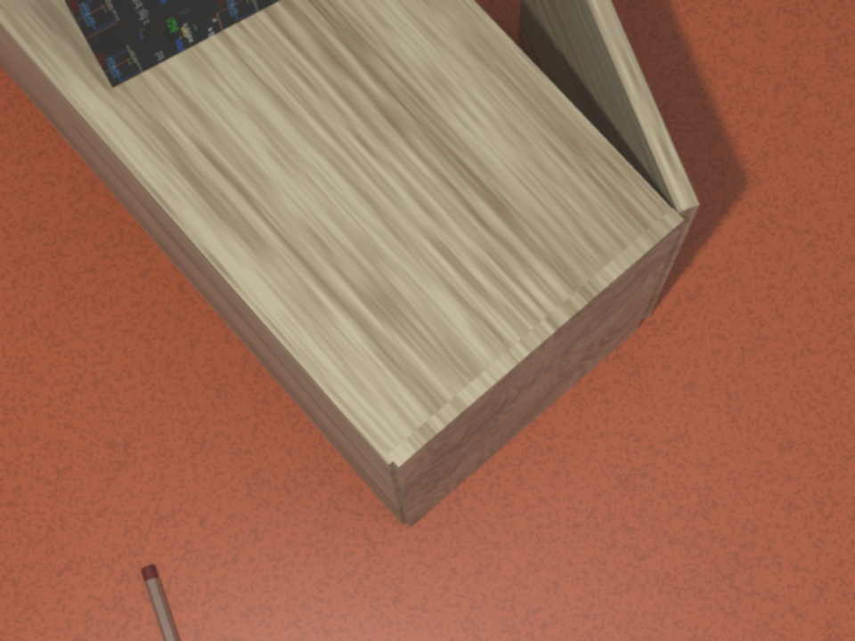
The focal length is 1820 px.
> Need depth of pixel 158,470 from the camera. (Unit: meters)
1.36 m
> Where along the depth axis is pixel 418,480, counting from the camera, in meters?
1.17 m
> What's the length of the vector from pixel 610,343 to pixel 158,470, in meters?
0.35 m
